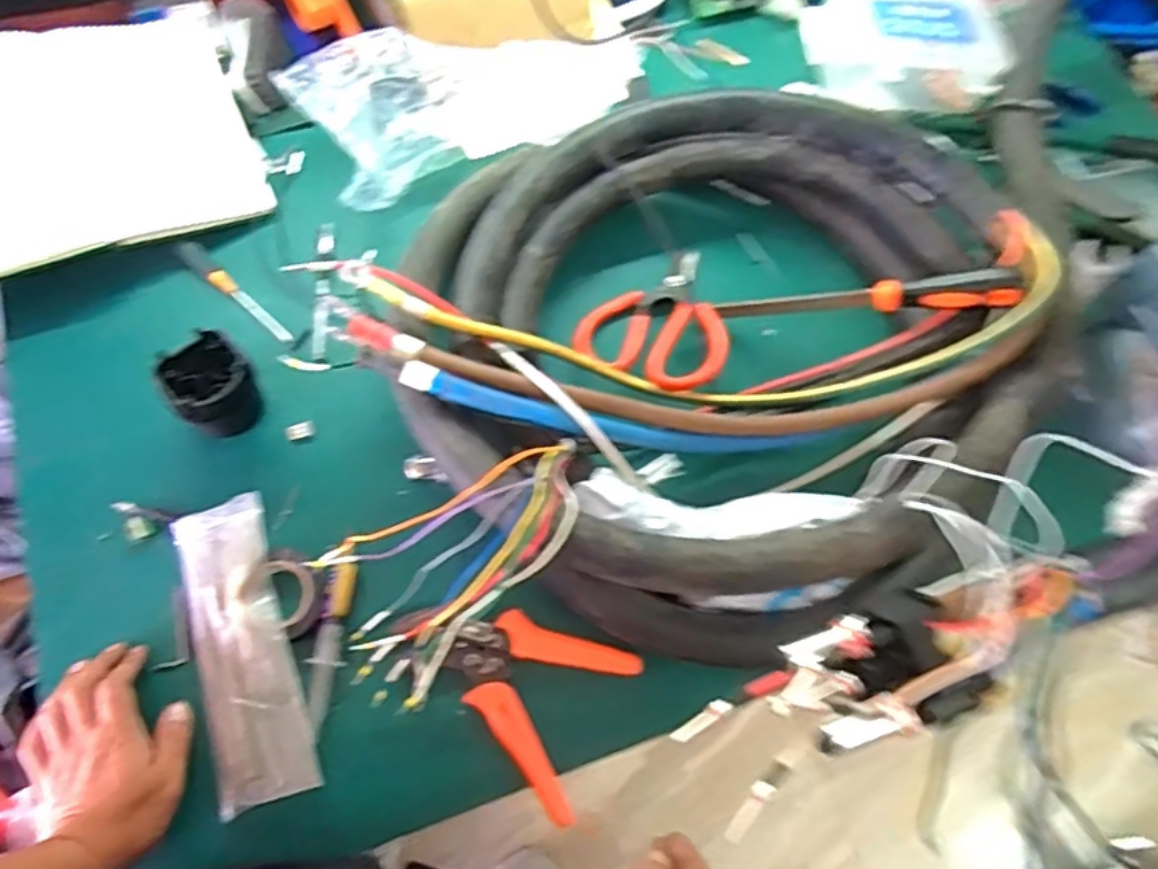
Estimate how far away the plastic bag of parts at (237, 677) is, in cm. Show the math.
Edge pixels: (222, 503), (274, 801)
Actual size ≈ 22.8 cm
Size in the image = √((274 − 222)² + (801 − 503)²) = 303 px
Focal length ≈ 750 px
Distance = focal length × actual size ÷ size in the image = 750 × 22.8 ÷ 303 = 56.4 cm
